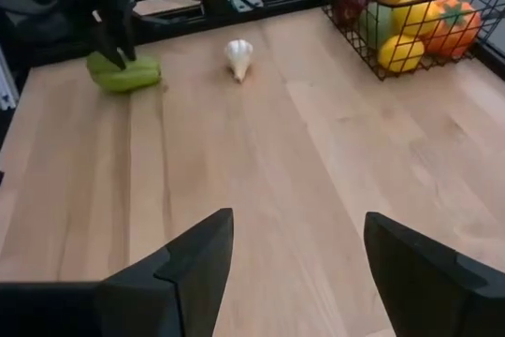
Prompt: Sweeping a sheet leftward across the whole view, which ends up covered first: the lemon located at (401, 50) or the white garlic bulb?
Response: the lemon

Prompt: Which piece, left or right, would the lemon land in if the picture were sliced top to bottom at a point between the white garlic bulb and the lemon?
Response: right

